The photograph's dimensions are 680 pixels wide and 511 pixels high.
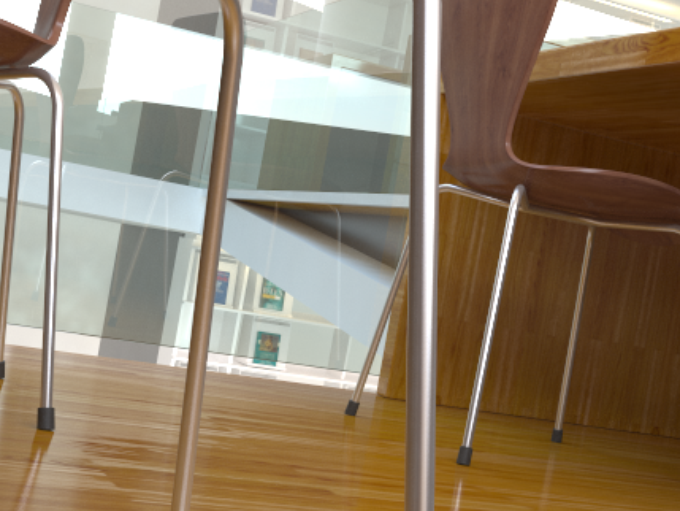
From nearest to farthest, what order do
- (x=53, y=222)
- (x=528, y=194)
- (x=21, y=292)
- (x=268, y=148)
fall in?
1. (x=53, y=222)
2. (x=528, y=194)
3. (x=21, y=292)
4. (x=268, y=148)

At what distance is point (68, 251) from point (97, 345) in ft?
33.6

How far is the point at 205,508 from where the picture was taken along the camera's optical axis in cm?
116

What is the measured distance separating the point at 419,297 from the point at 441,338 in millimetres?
2008

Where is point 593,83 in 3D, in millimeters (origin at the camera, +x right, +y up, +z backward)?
(382, 260, -2104)

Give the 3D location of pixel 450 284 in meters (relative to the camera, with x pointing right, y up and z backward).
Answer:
(0.20, -0.05, -2.57)

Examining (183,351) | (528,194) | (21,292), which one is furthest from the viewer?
(183,351)

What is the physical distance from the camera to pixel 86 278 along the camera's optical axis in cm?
236

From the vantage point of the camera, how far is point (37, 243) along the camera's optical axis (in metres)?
2.33

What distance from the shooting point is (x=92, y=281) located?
2.37 meters

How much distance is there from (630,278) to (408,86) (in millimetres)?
573

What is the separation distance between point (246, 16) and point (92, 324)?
0.58 metres

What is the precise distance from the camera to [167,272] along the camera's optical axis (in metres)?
2.42

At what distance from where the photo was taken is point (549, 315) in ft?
8.66

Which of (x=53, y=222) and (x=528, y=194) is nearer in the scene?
(x=53, y=222)

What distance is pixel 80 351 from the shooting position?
12369mm

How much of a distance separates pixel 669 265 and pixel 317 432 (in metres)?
1.14

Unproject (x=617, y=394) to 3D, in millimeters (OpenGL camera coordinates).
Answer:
(540, -270, -2699)

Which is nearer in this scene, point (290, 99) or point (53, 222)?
point (53, 222)

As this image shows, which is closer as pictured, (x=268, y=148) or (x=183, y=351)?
(x=268, y=148)

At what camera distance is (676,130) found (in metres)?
2.43

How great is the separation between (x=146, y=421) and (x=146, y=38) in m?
0.91

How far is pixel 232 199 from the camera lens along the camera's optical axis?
8.05 ft
